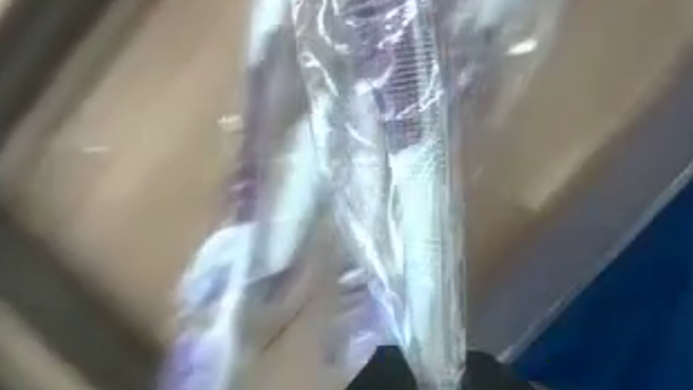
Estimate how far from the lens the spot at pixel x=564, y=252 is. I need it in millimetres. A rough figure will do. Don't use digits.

Two hundred thirty-three millimetres

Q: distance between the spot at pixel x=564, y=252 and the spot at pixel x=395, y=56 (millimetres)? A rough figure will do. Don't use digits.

One hundred thirty-six millimetres

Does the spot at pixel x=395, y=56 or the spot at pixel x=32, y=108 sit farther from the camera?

The spot at pixel x=32, y=108

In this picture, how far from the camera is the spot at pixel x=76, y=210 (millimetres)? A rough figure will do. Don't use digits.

Two hundred sixty-nine millimetres

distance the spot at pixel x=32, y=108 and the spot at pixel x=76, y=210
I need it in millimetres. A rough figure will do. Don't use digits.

Forty-one millimetres

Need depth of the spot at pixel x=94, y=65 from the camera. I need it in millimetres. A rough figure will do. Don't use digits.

Two hundred sixty-seven millimetres

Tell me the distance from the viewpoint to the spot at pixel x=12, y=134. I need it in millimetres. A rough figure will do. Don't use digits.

Two hundred seventy-two millimetres

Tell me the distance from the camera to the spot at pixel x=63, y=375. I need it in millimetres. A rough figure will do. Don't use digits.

Two hundred fifty-eight millimetres

